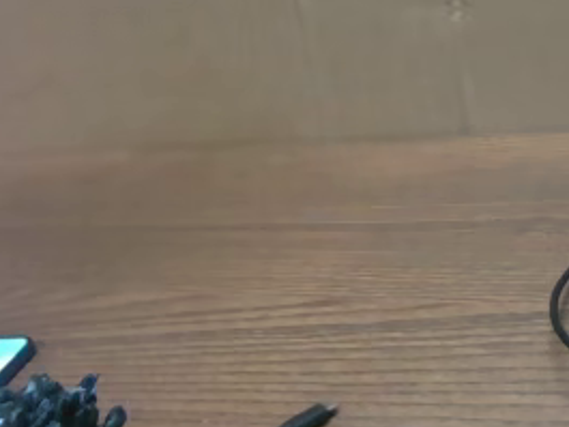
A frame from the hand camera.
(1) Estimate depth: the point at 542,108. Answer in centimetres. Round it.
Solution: roughly 59 cm
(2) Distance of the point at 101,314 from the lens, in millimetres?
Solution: roughly 523 mm
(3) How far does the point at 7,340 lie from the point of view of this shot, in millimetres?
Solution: roughly 504 mm
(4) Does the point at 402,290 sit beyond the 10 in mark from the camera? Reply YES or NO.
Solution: YES
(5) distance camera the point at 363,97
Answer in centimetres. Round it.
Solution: roughly 67 cm
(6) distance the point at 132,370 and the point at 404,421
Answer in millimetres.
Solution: roughly 181 mm
